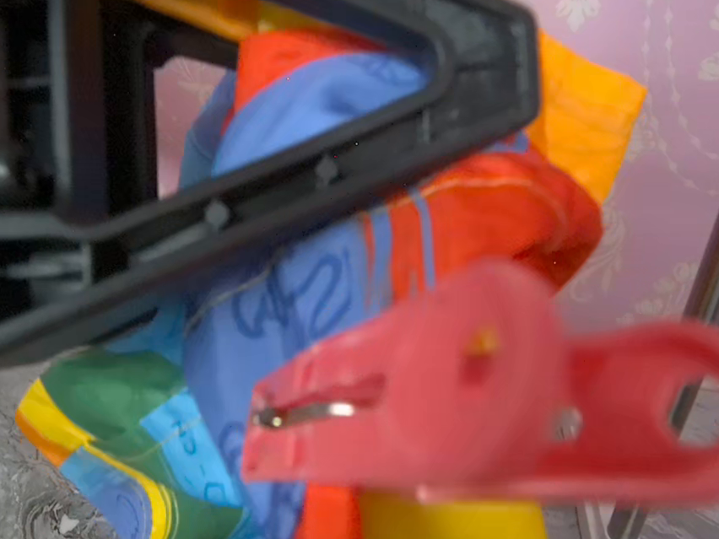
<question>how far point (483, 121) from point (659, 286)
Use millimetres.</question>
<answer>652</answer>
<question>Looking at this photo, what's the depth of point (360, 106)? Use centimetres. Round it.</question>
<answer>9</answer>
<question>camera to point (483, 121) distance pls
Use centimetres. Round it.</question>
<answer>8</answer>
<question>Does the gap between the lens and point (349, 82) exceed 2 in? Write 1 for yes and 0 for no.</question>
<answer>1</answer>
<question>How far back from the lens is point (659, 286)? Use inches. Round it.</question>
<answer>26</answer>
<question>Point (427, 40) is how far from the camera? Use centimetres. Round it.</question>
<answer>8</answer>
